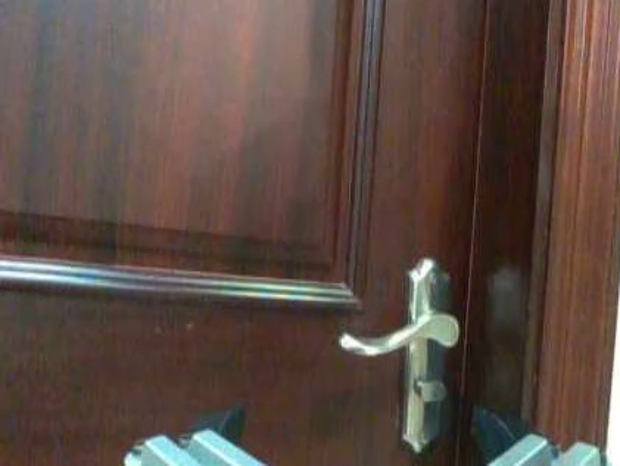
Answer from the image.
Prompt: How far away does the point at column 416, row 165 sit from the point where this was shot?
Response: about 18.9 in

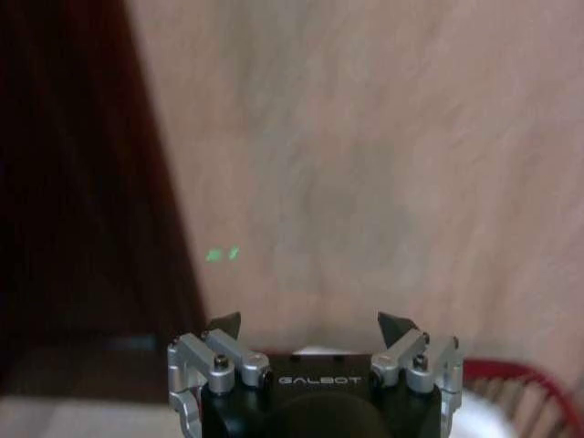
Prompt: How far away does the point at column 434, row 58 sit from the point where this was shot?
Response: about 11.3 in

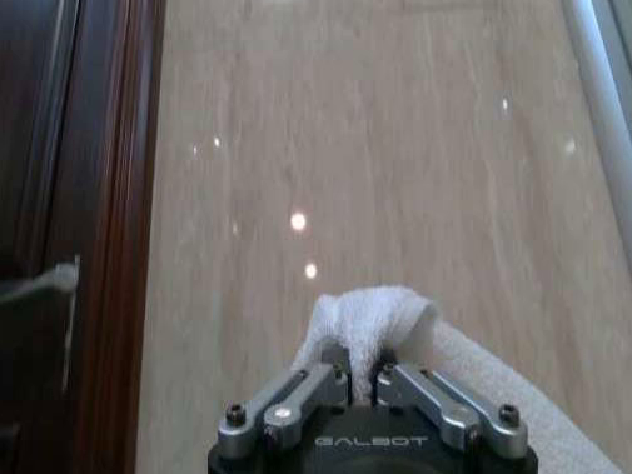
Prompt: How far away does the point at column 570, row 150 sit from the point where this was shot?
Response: about 17.4 in

